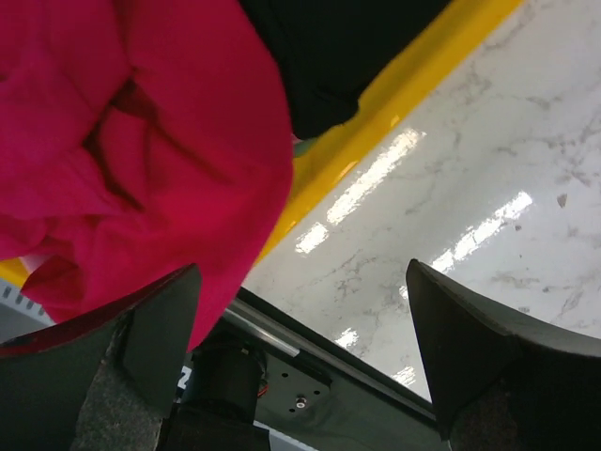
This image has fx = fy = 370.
For this image, determine the depth of the crumpled crimson-red t-shirt at (140, 141). No need to be exact. Answer: 15 centimetres
Depth estimate for the yellow bin at (413, 76), please. No need to be exact. Answer: 16 centimetres
For the black t-shirt at (347, 46) and the surface at (77, 371), which is farther from the camera? Answer: the black t-shirt at (347, 46)
